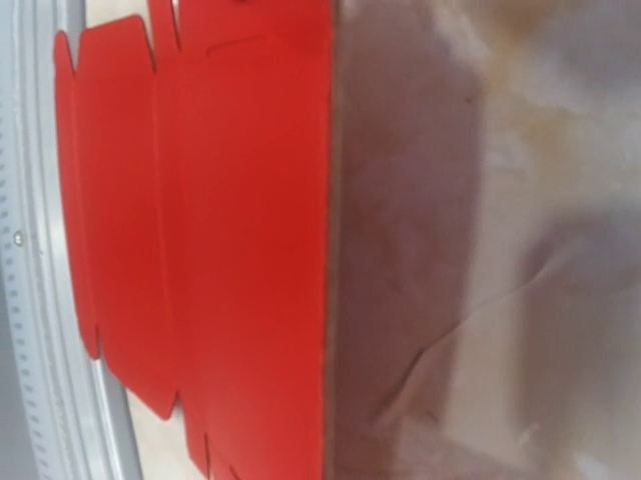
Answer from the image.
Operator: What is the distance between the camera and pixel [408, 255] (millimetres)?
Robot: Approximately 135 millimetres
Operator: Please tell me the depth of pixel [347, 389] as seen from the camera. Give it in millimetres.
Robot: Approximately 151 millimetres
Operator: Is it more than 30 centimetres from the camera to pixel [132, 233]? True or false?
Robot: False
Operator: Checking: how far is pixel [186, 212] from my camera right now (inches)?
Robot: Approximately 6.4 inches
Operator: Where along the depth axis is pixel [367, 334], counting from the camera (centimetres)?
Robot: Approximately 14.5 centimetres
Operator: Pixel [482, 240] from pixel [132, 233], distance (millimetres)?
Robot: Approximately 139 millimetres
